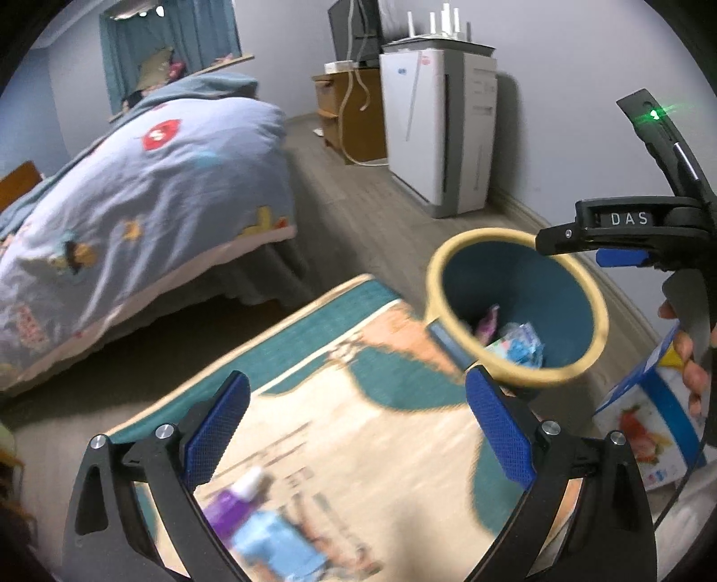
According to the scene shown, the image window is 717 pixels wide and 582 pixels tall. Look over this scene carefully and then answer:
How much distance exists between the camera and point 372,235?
2.804 feet

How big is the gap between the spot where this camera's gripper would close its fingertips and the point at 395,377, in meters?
0.163

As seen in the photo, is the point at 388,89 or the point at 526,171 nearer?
the point at 526,171

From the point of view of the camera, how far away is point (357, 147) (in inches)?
48.87

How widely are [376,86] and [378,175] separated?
44.9 centimetres

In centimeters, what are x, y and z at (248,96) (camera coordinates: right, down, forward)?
(-25.2, -45.6, 47.1)

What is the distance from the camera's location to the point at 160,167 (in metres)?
0.304

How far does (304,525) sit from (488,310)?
0.450m

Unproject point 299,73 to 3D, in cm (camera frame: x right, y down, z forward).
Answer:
(-58.9, -221.2, 203.1)

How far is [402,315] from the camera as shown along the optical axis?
12.97 inches

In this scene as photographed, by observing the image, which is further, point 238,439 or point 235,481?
point 238,439

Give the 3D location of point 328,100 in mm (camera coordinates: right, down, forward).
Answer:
(-157, -1012, 1163)

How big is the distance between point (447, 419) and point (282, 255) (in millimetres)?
436

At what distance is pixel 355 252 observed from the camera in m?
0.804

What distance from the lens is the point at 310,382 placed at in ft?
0.944

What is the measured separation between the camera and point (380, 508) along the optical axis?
0.632ft

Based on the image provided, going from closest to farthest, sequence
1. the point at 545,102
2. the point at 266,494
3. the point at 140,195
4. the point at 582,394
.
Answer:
the point at 266,494, the point at 140,195, the point at 582,394, the point at 545,102

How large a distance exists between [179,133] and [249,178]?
6.25 inches

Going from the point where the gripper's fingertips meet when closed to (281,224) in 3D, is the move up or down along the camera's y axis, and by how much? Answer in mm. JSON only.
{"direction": "up", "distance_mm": 139}

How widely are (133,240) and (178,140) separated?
0.179m

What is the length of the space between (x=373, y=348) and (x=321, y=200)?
878mm

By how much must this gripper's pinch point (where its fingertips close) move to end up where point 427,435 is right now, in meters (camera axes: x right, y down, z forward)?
(0.066, 0.099, 0.104)

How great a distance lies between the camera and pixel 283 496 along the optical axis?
205 millimetres

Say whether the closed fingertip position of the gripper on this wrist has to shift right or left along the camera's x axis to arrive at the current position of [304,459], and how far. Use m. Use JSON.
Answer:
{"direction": "left", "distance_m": 0.053}

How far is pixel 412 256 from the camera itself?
2.511 feet

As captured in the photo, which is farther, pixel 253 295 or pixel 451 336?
pixel 253 295

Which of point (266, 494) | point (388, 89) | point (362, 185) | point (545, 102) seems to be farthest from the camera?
point (362, 185)
